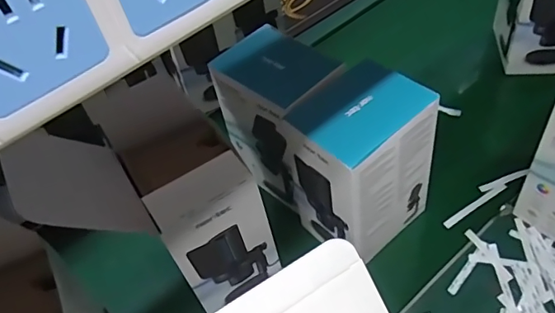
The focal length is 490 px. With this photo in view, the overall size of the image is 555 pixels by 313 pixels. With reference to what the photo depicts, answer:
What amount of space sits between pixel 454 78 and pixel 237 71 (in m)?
0.688

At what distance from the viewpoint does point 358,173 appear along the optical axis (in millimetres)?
528

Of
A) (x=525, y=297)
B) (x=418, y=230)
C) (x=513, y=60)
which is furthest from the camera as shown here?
(x=513, y=60)

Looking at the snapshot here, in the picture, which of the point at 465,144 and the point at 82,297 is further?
the point at 465,144

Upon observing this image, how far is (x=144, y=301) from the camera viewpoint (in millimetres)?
790

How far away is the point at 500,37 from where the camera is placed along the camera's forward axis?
36.48 inches

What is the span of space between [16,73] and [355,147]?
0.443 meters

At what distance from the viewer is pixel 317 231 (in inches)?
27.86

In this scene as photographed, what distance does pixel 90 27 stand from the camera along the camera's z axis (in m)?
0.128

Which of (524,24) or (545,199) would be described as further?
(524,24)

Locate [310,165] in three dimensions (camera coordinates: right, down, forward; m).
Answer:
(0.039, 0.011, 0.588)

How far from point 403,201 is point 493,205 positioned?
17.4 cm

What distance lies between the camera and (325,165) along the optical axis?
0.561 metres

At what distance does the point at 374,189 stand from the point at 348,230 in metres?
0.076

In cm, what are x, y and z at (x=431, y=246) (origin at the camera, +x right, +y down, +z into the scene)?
(24.3, 14.1, 77.2)

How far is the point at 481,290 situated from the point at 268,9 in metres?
0.600

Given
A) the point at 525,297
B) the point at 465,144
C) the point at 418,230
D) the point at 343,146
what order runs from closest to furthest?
1. the point at 343,146
2. the point at 525,297
3. the point at 418,230
4. the point at 465,144

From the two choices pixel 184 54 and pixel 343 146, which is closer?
pixel 343 146

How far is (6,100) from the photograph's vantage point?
12.3 cm

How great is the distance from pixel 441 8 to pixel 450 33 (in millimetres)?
63

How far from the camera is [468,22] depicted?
115.0cm

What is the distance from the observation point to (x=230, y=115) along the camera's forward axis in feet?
2.366

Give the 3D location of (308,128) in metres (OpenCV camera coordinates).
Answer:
(0.035, -0.032, 0.569)
